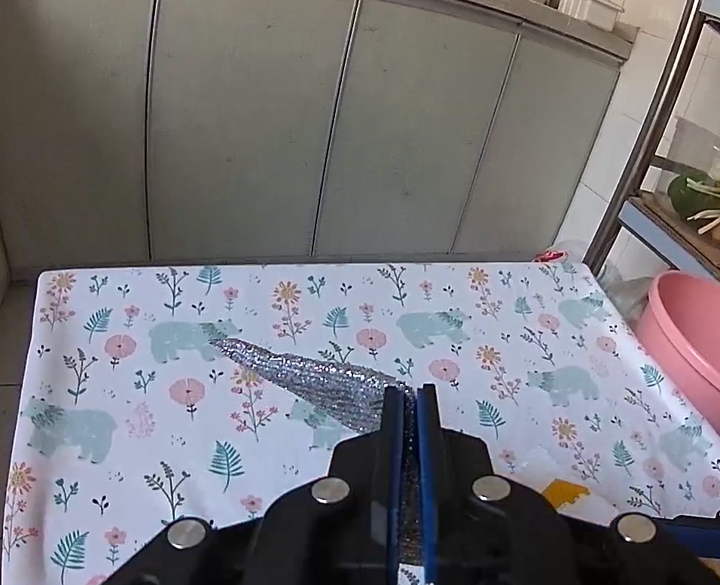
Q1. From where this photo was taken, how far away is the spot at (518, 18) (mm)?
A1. The camera is 890 millimetres from the spot at (518, 18).

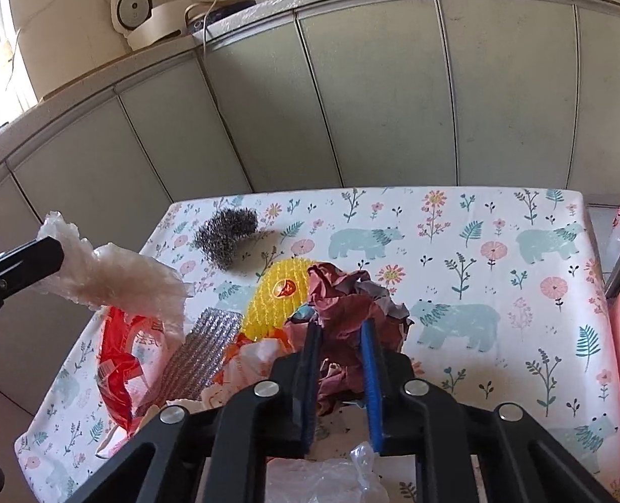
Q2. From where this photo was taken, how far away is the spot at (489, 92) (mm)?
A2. The camera is 671 millimetres from the spot at (489, 92).

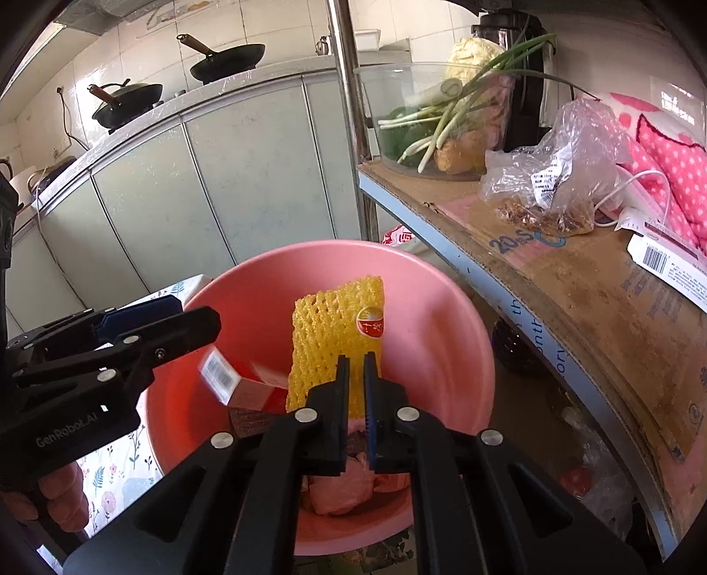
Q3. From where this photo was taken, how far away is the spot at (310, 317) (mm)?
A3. The camera is 155 millimetres from the spot at (310, 317).

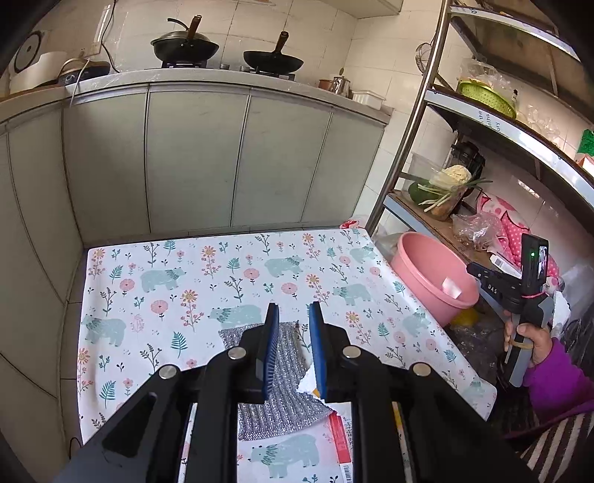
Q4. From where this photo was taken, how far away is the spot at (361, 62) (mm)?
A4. The camera is 1087 millimetres from the spot at (361, 62).

